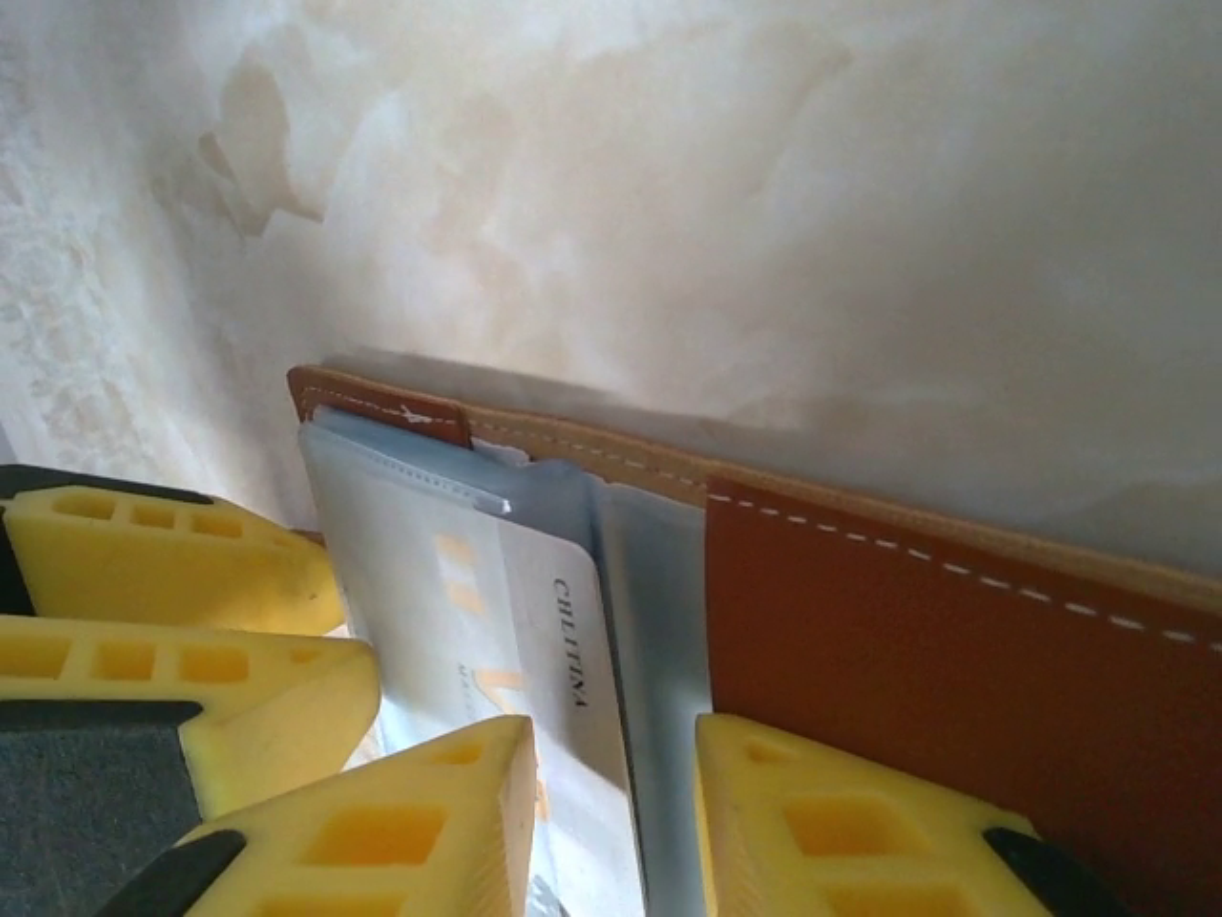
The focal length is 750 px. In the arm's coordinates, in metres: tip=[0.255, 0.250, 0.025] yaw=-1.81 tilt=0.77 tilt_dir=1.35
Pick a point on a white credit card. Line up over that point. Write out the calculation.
White credit card: at (554, 652)
Spot straight below the gripper: (616, 750)
Gap right in the image ≈ -0.009 m
Gap up in the image ≈ 0.011 m
Image right, in the arm's axes = (cos(yaw), sin(yaw)) = (cos(-1.81), sin(-1.81)) = (-0.237, -0.972)
Image up, in the arm's axes = (-sin(yaw), cos(yaw)) = (0.972, -0.237)
Move = gap right * image right + gap up * image up = -0.009 * (-0.237, -0.972) + 0.011 * (0.972, -0.237) = (0.013, 0.006) m
New position = tip + move = (0.255, 0.250) + (0.013, 0.006) = (0.268, 0.256) m
Length of the move = sqrt(0.013^2 + 0.006^2) = 0.014 m
Lined up to begin with (within 0.02 m)? 0.014 < 0.02, so yes
